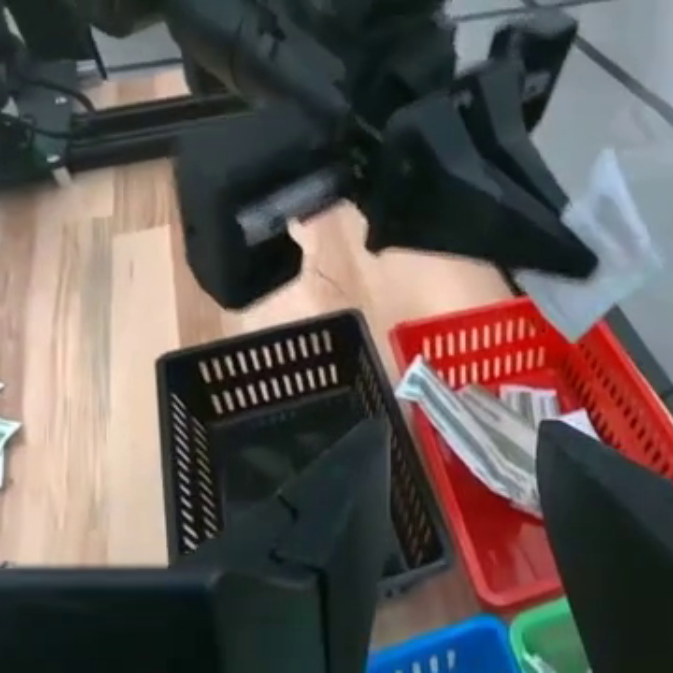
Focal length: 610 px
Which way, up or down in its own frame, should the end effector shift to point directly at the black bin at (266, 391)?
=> down
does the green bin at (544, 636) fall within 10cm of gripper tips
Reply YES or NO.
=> NO
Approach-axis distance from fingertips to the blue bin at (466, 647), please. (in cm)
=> 7.3
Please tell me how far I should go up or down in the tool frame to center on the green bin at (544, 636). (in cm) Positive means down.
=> 12.8
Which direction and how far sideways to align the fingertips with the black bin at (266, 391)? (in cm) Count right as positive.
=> -9.2
